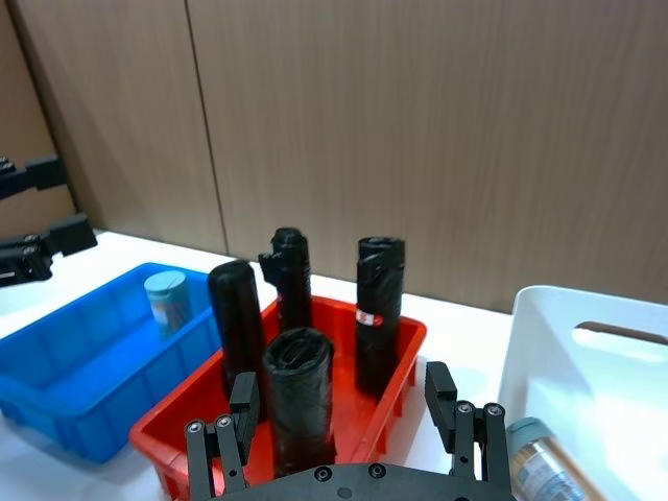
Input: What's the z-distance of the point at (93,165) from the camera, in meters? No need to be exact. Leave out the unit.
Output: 0.81
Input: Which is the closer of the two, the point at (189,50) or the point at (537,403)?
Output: point at (537,403)
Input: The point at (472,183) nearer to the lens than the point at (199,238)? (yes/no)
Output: yes
